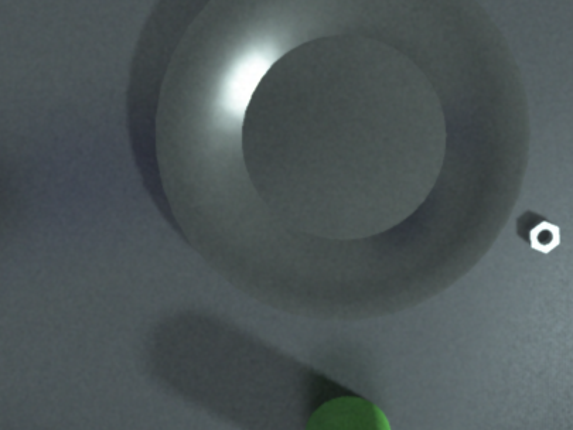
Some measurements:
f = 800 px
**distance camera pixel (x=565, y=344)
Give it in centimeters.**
37.8 centimetres

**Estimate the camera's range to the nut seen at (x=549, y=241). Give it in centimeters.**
36.3 centimetres

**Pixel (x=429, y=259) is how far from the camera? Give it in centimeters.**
35.8 centimetres

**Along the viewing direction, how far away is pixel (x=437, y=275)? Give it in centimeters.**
35.7 centimetres

